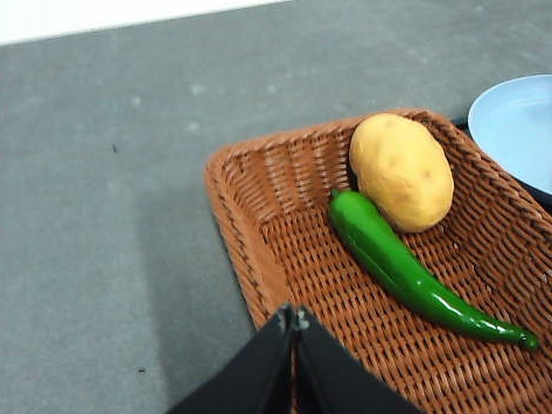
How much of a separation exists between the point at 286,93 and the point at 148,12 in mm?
264

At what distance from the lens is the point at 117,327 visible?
0.355 metres

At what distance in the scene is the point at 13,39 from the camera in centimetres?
68.0

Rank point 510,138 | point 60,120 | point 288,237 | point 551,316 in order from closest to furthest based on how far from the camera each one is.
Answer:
point 551,316
point 288,237
point 510,138
point 60,120

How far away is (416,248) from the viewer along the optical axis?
1.236ft

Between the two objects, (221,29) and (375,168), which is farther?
(221,29)

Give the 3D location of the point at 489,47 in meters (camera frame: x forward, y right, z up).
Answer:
(0.633, 0.255, 0.191)

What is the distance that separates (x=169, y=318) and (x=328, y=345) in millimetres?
269

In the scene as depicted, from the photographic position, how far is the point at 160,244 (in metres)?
0.411

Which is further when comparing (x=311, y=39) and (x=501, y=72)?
(x=311, y=39)

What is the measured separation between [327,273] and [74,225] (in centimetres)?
21.1

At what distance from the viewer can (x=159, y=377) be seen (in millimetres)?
325

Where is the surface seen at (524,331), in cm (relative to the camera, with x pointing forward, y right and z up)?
(31.2, 14.8, -7.5)

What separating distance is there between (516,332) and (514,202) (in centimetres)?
8.5

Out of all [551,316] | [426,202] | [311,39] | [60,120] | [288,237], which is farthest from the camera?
[311,39]

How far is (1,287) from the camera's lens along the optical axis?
385 millimetres

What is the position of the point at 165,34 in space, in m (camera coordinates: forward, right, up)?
(0.698, -0.143, 0.224)

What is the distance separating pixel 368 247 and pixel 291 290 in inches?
2.33

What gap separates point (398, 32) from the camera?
2.217 feet

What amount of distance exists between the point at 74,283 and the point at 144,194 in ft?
0.339

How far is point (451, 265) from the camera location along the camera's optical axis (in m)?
0.364

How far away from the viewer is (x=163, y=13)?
72.0 centimetres

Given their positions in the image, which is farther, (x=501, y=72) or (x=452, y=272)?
(x=501, y=72)
